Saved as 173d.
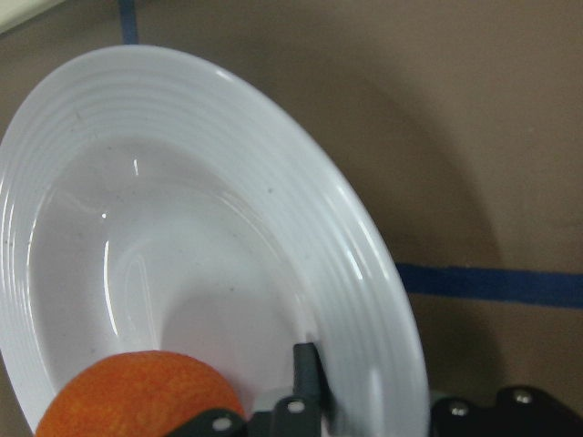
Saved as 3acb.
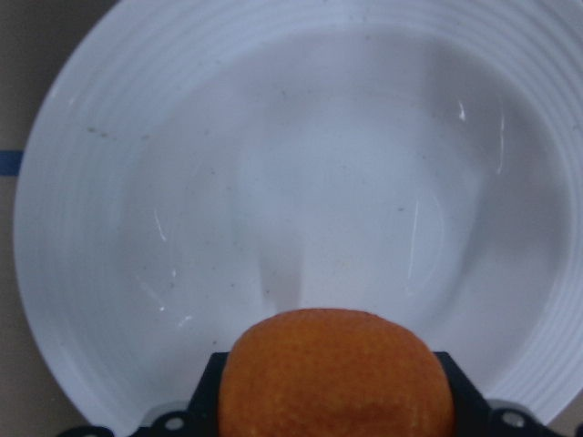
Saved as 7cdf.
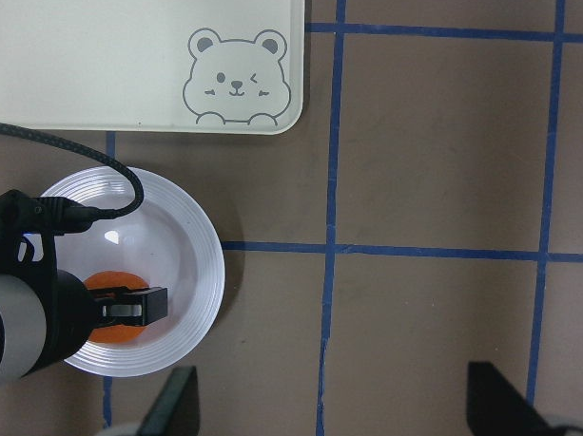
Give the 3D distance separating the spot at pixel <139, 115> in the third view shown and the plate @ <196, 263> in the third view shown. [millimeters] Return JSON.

{"value_mm": 173}

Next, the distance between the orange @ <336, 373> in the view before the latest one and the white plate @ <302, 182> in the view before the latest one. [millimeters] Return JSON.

{"value_mm": 60}

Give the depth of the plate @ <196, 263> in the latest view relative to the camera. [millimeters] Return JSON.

{"value_mm": 471}

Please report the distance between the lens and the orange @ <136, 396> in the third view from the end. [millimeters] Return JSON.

{"value_mm": 144}

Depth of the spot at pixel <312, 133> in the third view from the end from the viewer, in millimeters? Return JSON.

{"value_mm": 144}

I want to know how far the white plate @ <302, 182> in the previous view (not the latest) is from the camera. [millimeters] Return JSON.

{"value_mm": 137}

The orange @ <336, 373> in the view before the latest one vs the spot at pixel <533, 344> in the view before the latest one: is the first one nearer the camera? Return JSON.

{"value": true}

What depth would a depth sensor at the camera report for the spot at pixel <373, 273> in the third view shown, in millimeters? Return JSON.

{"value_mm": 494}

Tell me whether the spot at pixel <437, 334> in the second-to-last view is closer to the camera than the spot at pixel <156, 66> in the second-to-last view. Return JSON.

{"value": false}

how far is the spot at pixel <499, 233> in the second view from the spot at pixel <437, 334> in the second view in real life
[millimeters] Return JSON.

{"value_mm": 45}

